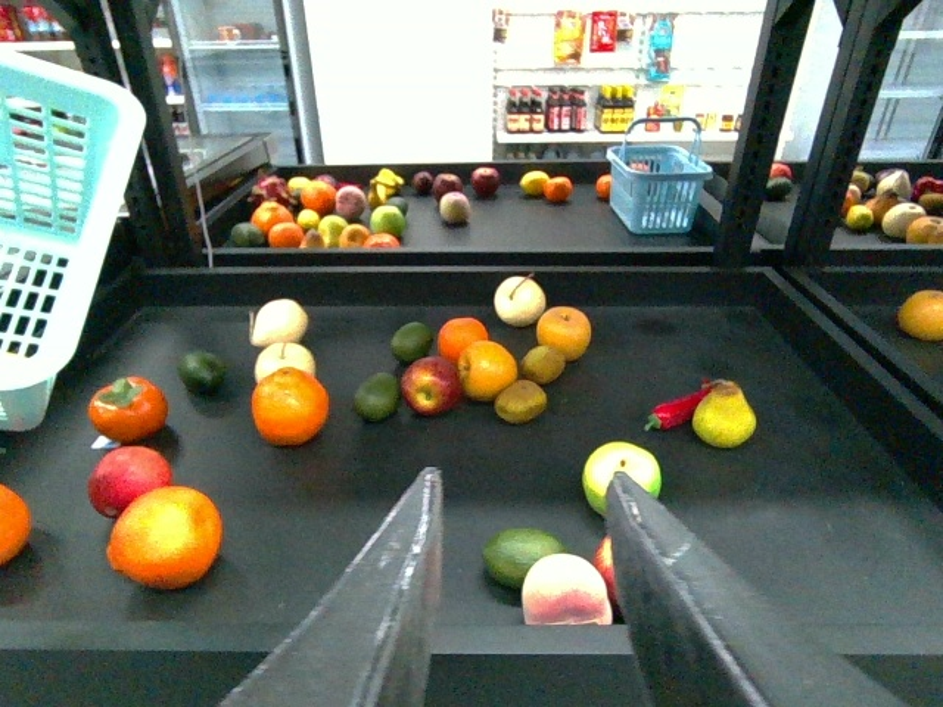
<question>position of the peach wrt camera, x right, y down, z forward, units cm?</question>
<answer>(7.8, 19.4, 49.8)</answer>
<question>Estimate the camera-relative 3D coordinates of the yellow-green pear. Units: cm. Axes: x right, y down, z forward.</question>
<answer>(31.7, 7.0, 73.8)</answer>
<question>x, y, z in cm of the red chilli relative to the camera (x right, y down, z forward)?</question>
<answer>(27.8, 6.3, 79.3)</answer>
